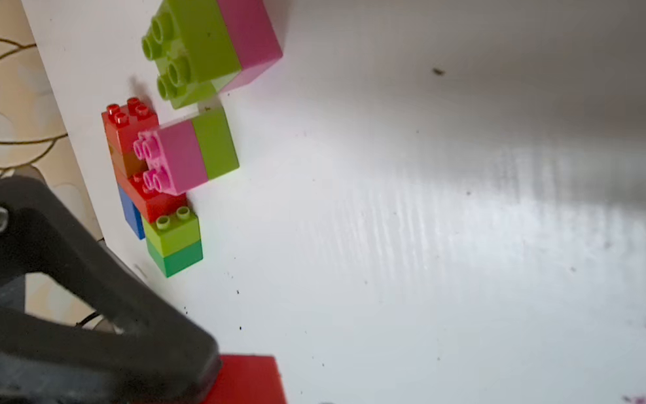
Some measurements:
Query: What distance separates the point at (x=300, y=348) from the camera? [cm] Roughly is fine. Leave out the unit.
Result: 23
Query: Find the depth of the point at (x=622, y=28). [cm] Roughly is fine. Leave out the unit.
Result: 9
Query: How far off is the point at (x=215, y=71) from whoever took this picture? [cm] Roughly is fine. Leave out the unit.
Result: 15
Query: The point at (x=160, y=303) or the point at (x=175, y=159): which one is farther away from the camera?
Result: point at (x=175, y=159)
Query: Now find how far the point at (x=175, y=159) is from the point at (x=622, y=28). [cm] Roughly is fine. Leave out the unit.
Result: 16
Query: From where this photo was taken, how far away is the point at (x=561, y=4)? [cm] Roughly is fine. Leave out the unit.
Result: 10
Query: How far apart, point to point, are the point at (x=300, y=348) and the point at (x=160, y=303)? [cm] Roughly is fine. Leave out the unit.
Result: 14
